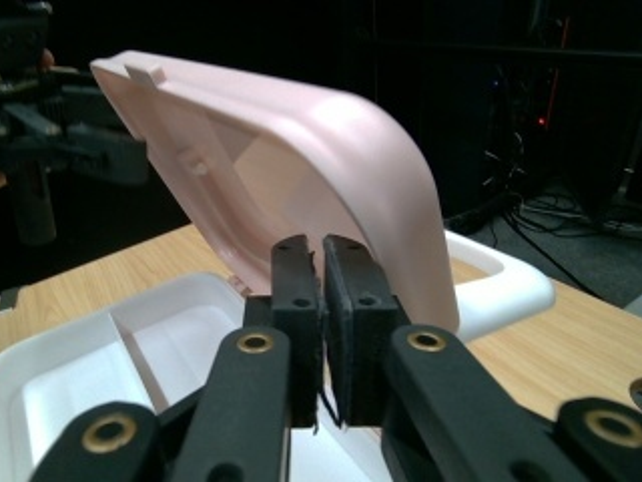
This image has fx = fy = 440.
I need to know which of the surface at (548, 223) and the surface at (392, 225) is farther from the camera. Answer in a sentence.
Of the surface at (548, 223) and the surface at (392, 225), the one with the larger depth is the surface at (548, 223).

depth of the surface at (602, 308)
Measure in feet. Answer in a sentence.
The camera is separated from the surface at (602, 308) by 1.5 feet.

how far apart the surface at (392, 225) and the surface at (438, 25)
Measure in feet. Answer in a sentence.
Measured in 3D, the distance from the surface at (392, 225) to the surface at (438, 25) is 5.0 feet.

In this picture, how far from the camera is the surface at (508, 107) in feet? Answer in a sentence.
The range from the camera to the surface at (508, 107) is 5.9 feet.

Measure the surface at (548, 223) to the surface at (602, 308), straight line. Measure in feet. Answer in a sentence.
In the real scene, the surface at (548, 223) and the surface at (602, 308) are separated by 5.0 feet, point to point.

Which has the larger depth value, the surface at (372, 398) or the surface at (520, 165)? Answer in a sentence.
Out of the surface at (372, 398) and the surface at (520, 165), the one further from the camera is the surface at (520, 165).

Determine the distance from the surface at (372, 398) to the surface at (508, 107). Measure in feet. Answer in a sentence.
Between the surface at (372, 398) and the surface at (508, 107), the distance is 6.4 feet.

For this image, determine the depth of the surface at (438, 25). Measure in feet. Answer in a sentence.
The surface at (438, 25) lies at roughly 4.6 feet from the camera.

